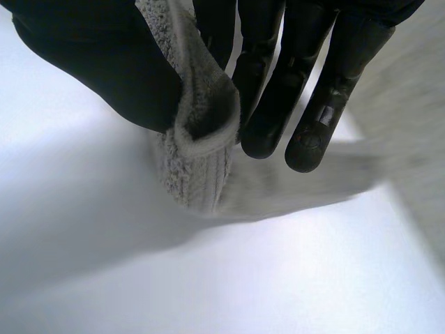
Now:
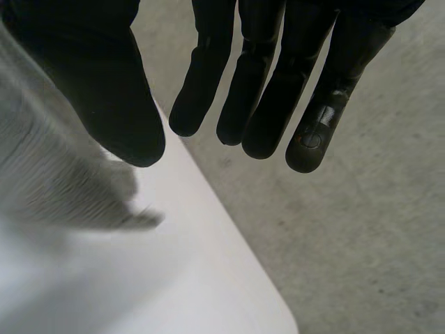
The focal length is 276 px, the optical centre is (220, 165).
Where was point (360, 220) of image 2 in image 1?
out of view
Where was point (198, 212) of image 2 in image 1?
[381, 219]
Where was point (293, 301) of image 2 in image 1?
out of view
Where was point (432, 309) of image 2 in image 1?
out of view
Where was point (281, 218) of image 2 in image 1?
out of view
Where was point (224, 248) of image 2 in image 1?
[408, 269]
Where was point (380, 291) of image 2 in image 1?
out of view
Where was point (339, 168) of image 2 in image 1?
out of view
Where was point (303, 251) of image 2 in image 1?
out of view
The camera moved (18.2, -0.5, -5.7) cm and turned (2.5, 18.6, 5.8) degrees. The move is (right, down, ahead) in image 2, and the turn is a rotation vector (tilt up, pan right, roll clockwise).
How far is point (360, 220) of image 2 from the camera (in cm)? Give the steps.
Match in image 1: out of view, so can't triangulate
Estimated depth: about 59.6 cm
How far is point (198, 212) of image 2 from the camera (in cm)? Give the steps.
Match in image 1: (381, 219)
Lens distortion: small
Without the rotation = (381, 219) rotated by (-2.5, -18.6, -5.8) degrees = (282, 214)
Parallax in x = 282 - 198 = 84 px
Pixels from centre = 282 - 220 = 62 px
Depth = (focal length * move right - pixels from centre * move ahead) / parallax = (276 * 18.2 - 62 * (-5.7)) / 84 = (5023.2 - (-353.4)) / 84 = 5376.6 / 84 = 64.0 cm
